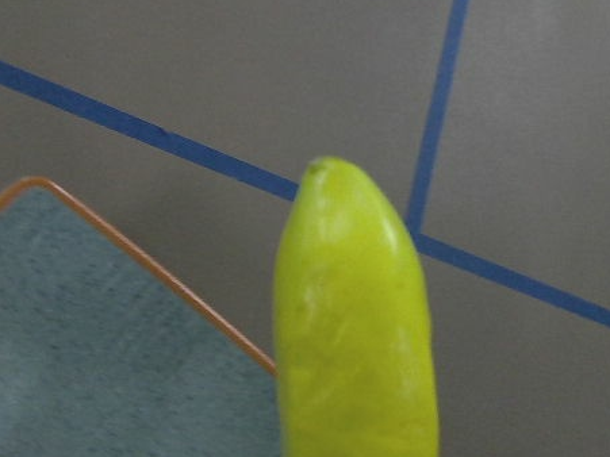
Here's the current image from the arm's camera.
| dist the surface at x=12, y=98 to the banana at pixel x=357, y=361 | 0.212 m |
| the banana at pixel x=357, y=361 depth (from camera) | 0.138 m |
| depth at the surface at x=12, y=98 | 0.272 m |
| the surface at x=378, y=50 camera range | 0.348 m |
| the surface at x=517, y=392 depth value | 0.341 m |
